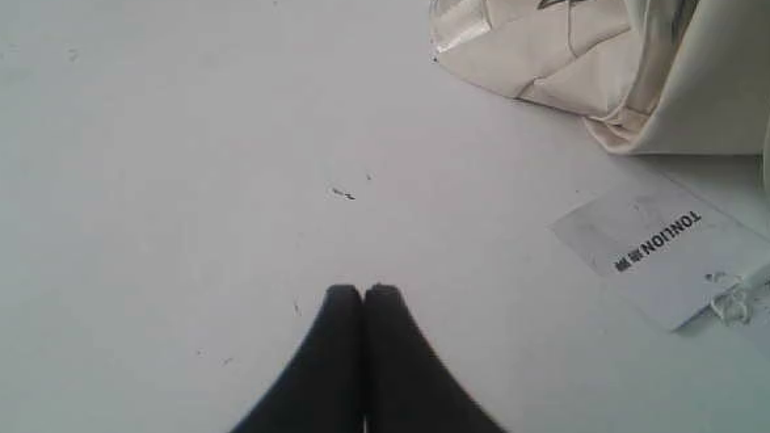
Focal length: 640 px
hand lateral shift for the tag: 12.8 cm right
forward distance from the fingertips along the tool axis to the tag: 14.1 cm
